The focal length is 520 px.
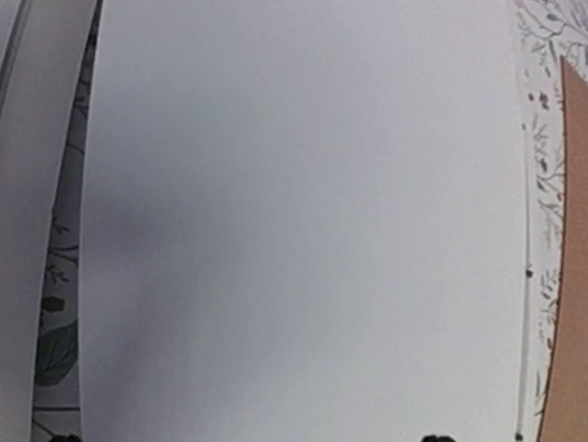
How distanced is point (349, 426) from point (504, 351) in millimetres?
135

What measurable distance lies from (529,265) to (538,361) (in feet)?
0.227

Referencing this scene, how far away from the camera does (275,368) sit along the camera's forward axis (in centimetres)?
20.8

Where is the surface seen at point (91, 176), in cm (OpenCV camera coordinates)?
(-7.4, -1.6, 17.7)

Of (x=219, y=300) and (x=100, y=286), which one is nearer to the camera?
(x=100, y=286)

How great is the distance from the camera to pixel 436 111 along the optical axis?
295 millimetres

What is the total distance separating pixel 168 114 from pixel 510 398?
10.70 inches

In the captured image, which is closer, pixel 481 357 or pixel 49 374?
pixel 49 374

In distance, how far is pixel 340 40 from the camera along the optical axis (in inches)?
10.18

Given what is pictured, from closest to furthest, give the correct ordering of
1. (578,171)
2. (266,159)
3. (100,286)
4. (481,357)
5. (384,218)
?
(100,286)
(266,159)
(384,218)
(481,357)
(578,171)

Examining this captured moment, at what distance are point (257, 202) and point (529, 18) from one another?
13.40 inches

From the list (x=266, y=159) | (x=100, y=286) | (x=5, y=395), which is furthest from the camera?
(x=266, y=159)

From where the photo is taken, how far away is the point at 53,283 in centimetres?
16.6

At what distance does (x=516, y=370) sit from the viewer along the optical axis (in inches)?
12.34

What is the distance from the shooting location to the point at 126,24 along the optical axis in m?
0.192

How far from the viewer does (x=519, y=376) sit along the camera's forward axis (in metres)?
0.315

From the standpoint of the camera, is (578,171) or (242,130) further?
(578,171)

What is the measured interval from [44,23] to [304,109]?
122mm

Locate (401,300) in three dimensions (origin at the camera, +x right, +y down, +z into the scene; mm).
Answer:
(55, 40, 256)

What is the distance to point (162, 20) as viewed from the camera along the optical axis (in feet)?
0.662

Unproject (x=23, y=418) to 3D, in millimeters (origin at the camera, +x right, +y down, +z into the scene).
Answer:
(-91, 69, 151)

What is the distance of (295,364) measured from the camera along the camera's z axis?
21.4 cm

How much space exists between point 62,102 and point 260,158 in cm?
8.6
